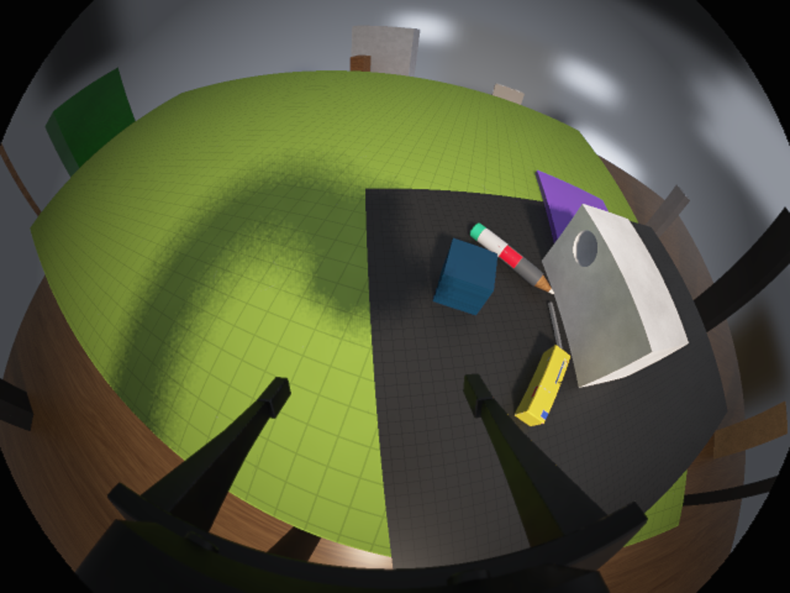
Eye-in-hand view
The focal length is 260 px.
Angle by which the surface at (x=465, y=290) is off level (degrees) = 90
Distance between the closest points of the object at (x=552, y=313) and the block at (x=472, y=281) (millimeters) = 73
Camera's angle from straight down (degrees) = 32
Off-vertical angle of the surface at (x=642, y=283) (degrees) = 90
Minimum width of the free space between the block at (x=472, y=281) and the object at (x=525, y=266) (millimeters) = 34
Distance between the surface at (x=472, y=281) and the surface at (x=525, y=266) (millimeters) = 85
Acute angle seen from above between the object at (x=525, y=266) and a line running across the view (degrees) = 46
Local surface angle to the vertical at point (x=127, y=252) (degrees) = 90
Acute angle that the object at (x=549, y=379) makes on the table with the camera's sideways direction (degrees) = 52
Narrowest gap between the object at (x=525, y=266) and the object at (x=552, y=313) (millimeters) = 8
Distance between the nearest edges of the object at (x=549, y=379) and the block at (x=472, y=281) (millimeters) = 71
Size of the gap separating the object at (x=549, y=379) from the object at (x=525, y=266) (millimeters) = 62
